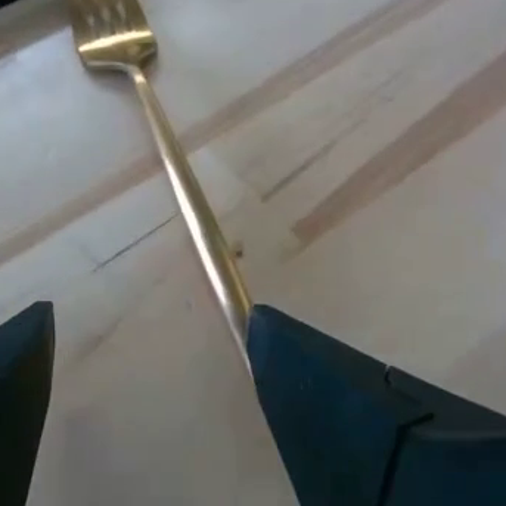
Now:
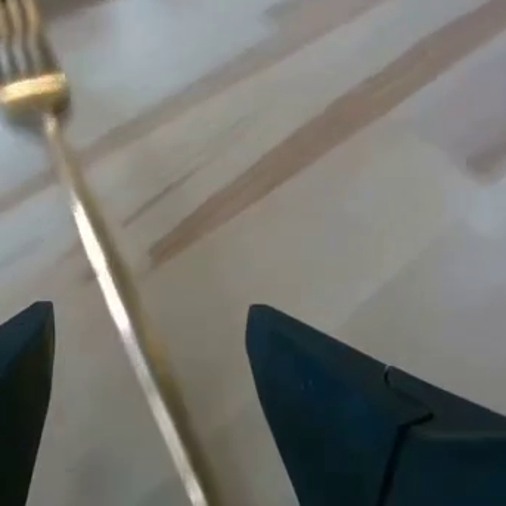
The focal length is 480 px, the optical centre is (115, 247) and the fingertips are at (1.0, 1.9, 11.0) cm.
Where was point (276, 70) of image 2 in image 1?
[415, 28]
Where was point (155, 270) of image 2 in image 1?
[302, 252]
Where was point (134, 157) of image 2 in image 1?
[264, 126]
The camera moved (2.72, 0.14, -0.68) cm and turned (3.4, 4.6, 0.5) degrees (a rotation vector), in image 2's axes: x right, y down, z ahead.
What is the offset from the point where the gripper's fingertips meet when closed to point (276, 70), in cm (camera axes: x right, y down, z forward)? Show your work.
Same point in image 1: (415, 28)
Lens distortion: small
Corrected for the turn = (415, 28) rotated by (-3.4, -4.6, -0.5) degrees = (356, 68)
Parallax in x = 356 − 276 = 80 px
Pixels from centre = 356 − 115 = 241 px
Depth = (focal length × move right − pixels from centre × move ahead) ÷ parallax = (480 × 2.72 − 241 × (-0.68)) ÷ 80 = (1305.6 − (-163.88)) ÷ 80 = 1469.48 ÷ 80 = 18.4 cm
Right of the camera = (x − centre x) × depth ÷ focal length = (276 − 115) × 18.4 ÷ 480 = 6.2 cm
Down from the camera = (y − centre y) × depth ÷ focal length = (70 − 247) × 18.4 ÷ 480 = -6.8 cm
Offset = (right, down, depth) − fingertips = (6.2, -6.8, 18.4) − (1.0, 1.9, 11.0) = (5.2, -8.7, 7.4) cm
Between the fingers? no
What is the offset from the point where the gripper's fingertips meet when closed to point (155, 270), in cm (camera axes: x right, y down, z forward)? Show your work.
Same point in image 1: (302, 252)
Lens distortion: small
Corrected for the turn = (302, 252) rotated by (-3.4, -4.6, -0.5) degrees = (259, 279)
Parallax in x = 259 − 155 = 104 px
Pixels from centre = 259 − 115 = 144 px
Depth = (focal length × move right − pixels from centre × move ahead) ÷ parallax = (480 × 2.72 − 144 × (-0.68)) ÷ 104 = (1305.6 − (-97.92)) ÷ 104 = 1403.52 ÷ 104 = 13.5 cm
Right of the camera = (x − centre x) × depth ÷ focal length = (155 − 115) × 13.5 ÷ 480 = 1.1 cm
Down from the camera = (y − centre y) × depth ÷ focal length = (270 − 247) × 13.5 ÷ 480 = 0.6 cm
Offset = (right, down, depth) − fingertips = (1.1, 0.6, 13.5) − (1.0, 1.9, 11.0) = (0.1, -1.3, 2.5) cm
Between the fingers? no
